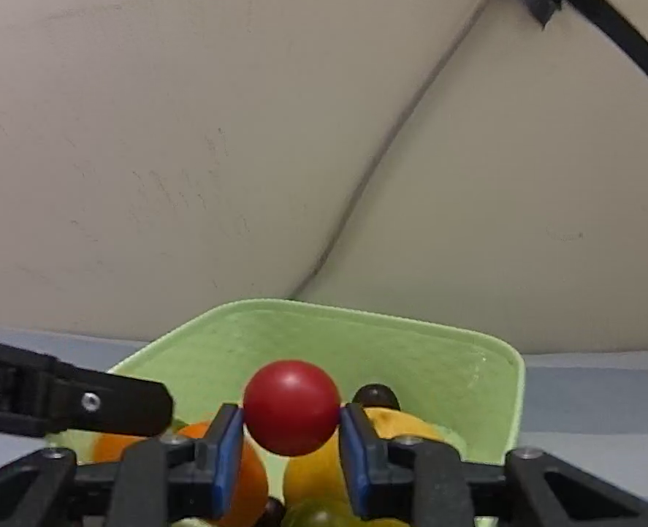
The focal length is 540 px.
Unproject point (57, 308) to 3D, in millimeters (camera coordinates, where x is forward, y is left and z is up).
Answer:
(386, 206, -34)

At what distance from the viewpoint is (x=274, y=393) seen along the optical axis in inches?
5.35

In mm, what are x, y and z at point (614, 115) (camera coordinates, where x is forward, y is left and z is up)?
(285, -175, 90)

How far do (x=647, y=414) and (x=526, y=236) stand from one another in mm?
132

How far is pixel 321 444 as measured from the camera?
0.450 feet

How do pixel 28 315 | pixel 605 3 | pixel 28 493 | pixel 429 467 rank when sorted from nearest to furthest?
pixel 28 493
pixel 429 467
pixel 605 3
pixel 28 315

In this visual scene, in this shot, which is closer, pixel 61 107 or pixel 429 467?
pixel 429 467

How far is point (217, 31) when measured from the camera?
29.8cm

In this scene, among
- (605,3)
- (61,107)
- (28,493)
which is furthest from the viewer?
(61,107)

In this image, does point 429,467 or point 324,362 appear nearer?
point 429,467

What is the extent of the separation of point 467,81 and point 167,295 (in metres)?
0.24

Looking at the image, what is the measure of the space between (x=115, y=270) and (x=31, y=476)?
310 millimetres

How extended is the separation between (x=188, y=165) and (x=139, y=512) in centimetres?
28.8

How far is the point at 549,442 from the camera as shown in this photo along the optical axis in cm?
25.5

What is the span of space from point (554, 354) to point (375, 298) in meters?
0.13

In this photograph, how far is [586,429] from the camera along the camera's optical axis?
262 millimetres

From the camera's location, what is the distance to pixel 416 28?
28.5 centimetres

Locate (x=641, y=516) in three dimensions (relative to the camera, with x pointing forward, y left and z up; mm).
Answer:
(62, -46, -35)

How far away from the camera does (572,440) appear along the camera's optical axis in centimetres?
25.5

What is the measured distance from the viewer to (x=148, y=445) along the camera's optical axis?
9.1 cm

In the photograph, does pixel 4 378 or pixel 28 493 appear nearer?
pixel 28 493

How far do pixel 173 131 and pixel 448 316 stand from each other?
0.21 metres

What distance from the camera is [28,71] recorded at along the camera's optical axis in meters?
0.32
